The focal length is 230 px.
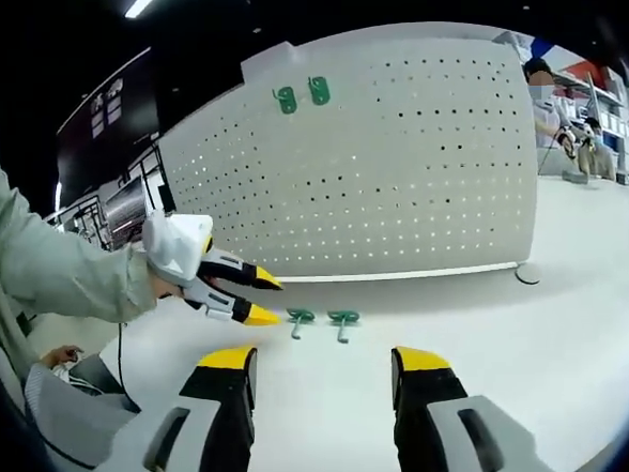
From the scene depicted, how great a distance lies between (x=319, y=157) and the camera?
322mm

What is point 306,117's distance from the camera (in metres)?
0.301

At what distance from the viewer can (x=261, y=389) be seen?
21.8cm

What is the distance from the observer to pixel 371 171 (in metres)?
0.307

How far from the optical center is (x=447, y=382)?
5.8 cm

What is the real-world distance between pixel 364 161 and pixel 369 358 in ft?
0.846

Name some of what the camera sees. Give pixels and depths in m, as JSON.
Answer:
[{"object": "white pegboard plate", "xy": [393, 163], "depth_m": 0.292}]

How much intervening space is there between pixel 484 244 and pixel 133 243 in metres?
0.987

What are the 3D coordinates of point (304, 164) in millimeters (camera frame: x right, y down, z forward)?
(-16, -109, 333)

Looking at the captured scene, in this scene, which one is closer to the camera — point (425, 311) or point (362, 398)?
point (362, 398)

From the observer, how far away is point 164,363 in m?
0.271

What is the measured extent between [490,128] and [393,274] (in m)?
0.284

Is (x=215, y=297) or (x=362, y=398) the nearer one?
(x=362, y=398)

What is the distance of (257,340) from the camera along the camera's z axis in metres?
0.299

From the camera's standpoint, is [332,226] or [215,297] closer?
[215,297]

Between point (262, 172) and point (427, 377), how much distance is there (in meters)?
0.358

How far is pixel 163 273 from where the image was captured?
205mm

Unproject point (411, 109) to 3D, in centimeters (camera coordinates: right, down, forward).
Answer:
(12.8, -17.1, 25.1)
